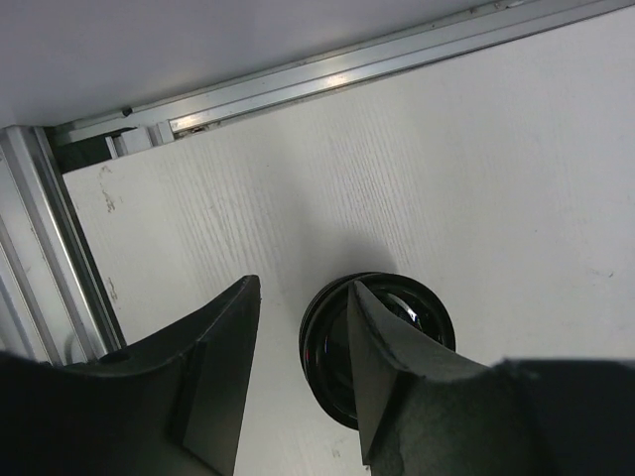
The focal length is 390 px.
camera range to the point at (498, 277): 31.0cm
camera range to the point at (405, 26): 28.6cm
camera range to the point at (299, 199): 29.8cm
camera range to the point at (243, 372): 12.4cm
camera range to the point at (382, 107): 28.8cm
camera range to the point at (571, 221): 30.3cm
